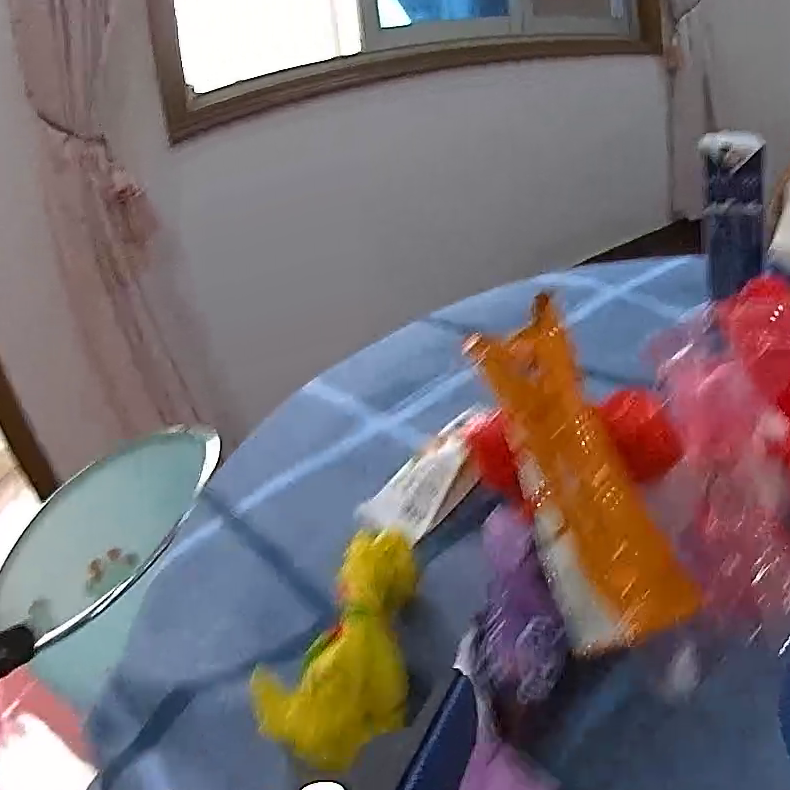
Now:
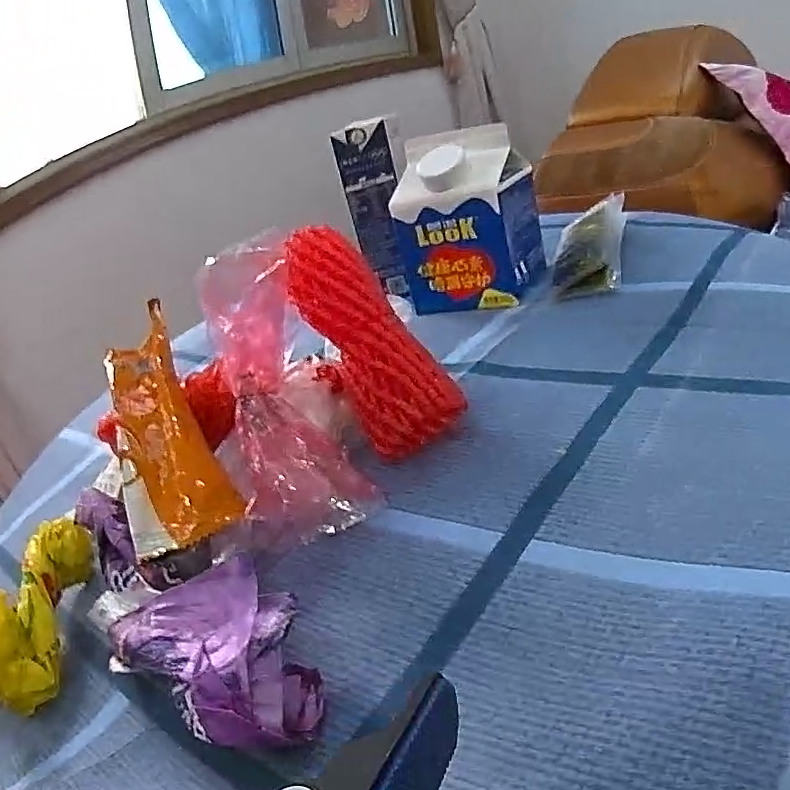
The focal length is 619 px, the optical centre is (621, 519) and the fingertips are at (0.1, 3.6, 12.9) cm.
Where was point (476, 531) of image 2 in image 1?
out of view
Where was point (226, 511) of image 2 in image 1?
[682, 596]
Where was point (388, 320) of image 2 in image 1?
out of view
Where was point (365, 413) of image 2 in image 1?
out of view
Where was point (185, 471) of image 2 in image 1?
[629, 537]
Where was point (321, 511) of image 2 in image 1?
out of view
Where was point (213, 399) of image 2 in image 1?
[643, 446]
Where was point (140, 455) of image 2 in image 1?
[558, 498]
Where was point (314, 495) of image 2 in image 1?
[785, 598]
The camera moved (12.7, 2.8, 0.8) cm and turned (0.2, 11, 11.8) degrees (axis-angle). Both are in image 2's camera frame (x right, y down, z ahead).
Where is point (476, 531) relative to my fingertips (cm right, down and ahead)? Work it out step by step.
In image 1: out of view, so can't triangulate
Depth by eye ≈ 20.4 cm
Right of the camera = (x - centre x) · depth / focal length = (476 - 621) · 20.4 / 619 = -4.8 cm
Down from the camera = (y - centre y) · depth / focal length = (531 - 519) · 20.4 / 619 = 0.4 cm
From the fingertips = (right, down, depth) - fingertips = (-4.8, 0.4, 20.4) - (0.1, 3.6, 12.9) = (-4.9, -3.2, 7.5) cm
Would the fingertips close on that exact spot? no
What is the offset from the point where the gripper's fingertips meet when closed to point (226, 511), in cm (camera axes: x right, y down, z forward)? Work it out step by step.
In image 1: (682, 596)
Lens distortion: too large to triangulate
Depth by eye ≈ 18.7 cm
Right of the camera ≈ -14.0 cm
Down from the camera ≈ -0.3 cm
From the fingertips = (right, down, depth) - fingertips = (-14.0, -0.3, 18.7) - (0.1, 3.6, 12.9) = (-14.1, -3.9, 5.8) cm
Would the fingertips close on that exact spot? no
